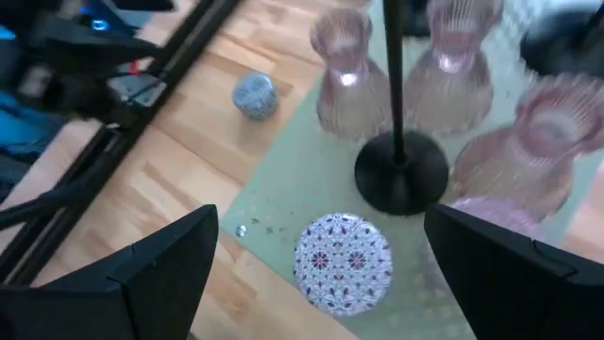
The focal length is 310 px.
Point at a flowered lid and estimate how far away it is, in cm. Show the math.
Location: (343, 265)
Opposite edges: (343, 213), (343, 315)
Span in the image = 315 − 213 = 102 px
Physical span ≈ 6.0 cm
Depth = focal length × physical span ÷ span in the image = 310 × 6.0 ÷ 102 = 18.2 cm
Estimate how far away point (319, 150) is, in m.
0.261
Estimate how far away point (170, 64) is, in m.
0.540
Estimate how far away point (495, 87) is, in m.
0.234
